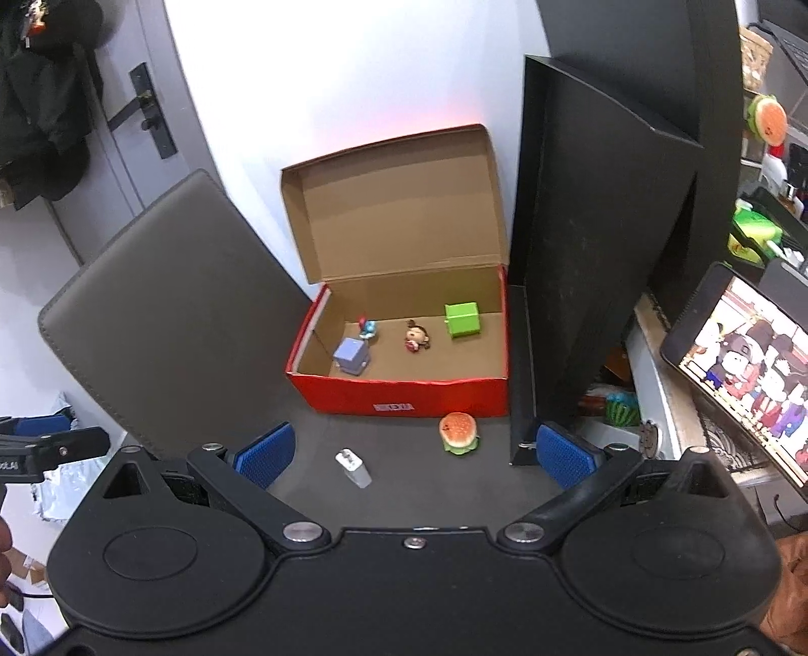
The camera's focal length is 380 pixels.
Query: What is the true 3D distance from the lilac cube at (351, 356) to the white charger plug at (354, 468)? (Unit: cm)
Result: 19.3 centimeters
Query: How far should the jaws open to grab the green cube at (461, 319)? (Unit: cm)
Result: 5.6 centimeters
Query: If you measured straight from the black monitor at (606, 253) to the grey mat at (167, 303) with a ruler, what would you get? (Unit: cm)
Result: 51.6 centimeters
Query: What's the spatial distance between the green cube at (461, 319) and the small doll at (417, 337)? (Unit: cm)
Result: 7.6 centimeters
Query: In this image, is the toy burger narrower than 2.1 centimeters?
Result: No
